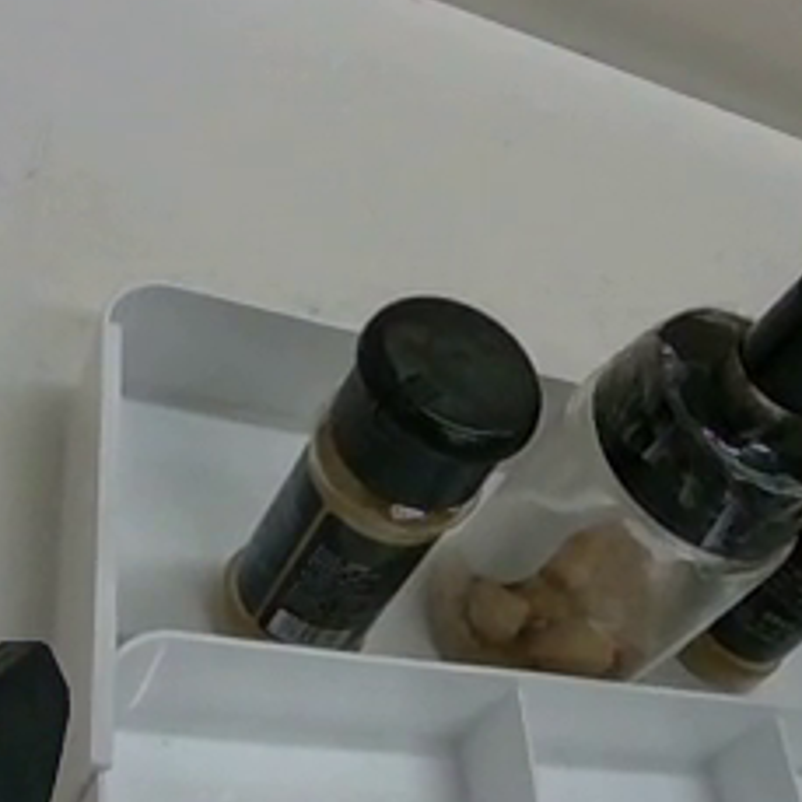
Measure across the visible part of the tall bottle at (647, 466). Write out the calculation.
Physical span ~ 6.1 cm
Endpoints: (570, 399), (766, 569)
Apparent span = sqrt((766 - 570)**2 + (569 - 399)**2) = 259 px
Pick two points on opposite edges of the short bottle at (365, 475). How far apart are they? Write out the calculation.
Physical span ~ 3.5 cm
Endpoints: (310, 443), (452, 526)
Apparent span = sqrt((452 - 310)**2 + (526 - 443)**2) = 164 px
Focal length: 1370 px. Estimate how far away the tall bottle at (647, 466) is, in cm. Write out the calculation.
Distance = focal length * physical span / apparent span = 1370 * 6.1 / 259 = 32.3 cm
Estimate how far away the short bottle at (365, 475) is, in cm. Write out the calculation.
Distance = focal length * physical span / apparent span = 1370 * 3.5 / 164 = 29.2 cm
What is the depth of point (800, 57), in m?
0.64
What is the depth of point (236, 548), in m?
0.36
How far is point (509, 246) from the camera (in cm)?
49.4
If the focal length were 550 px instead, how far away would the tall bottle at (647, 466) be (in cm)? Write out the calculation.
Distance = focal length * physical span / apparent span = 550 * 6.1 / 259 = 13.0 cm
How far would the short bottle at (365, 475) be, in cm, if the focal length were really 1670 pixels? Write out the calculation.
Distance = focal length * physical span / apparent span = 1670 * 3.5 / 164 = 35.6 cm
